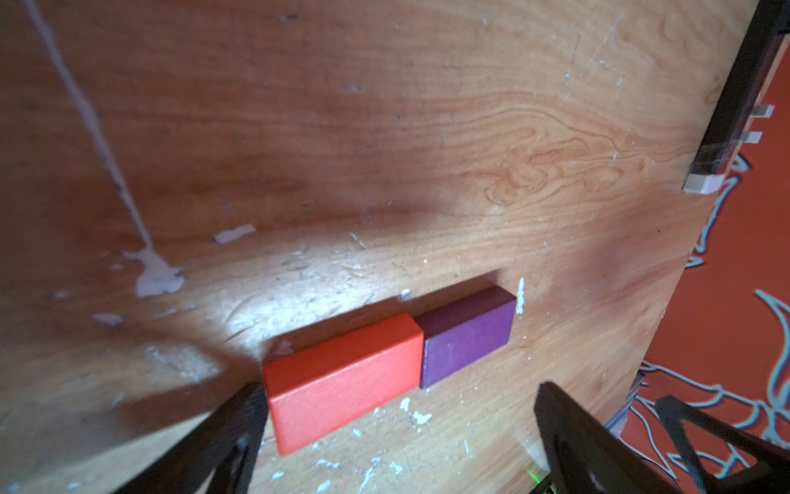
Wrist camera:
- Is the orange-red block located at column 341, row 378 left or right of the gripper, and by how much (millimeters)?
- left 20 millimeters
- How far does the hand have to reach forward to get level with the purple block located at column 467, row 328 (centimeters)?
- 3.5 centimeters
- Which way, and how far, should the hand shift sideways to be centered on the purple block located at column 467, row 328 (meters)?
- right 0.032 meters
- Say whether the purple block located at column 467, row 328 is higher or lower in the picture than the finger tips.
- higher
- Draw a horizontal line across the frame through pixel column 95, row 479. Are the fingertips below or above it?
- above
